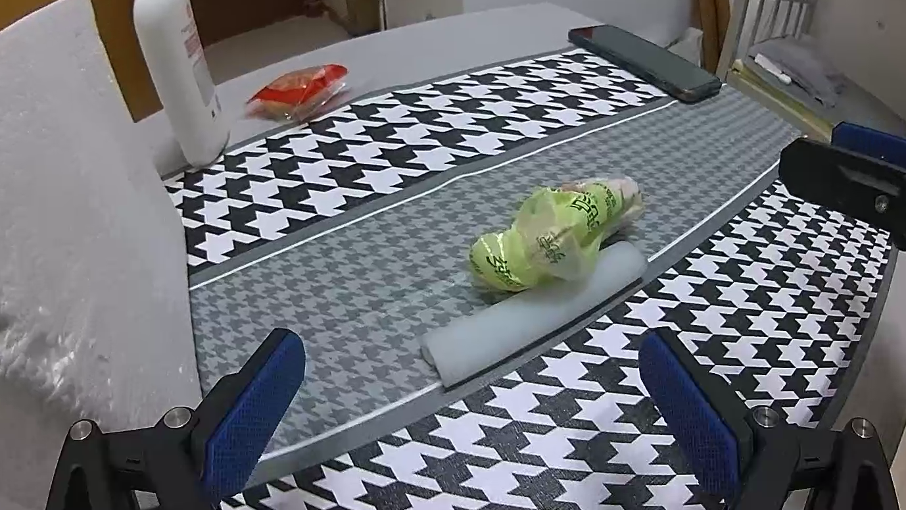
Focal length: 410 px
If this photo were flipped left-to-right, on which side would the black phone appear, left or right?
left
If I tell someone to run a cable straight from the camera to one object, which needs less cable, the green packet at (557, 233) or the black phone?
the green packet
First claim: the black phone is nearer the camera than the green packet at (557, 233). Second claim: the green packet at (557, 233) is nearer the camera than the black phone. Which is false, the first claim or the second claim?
the first claim
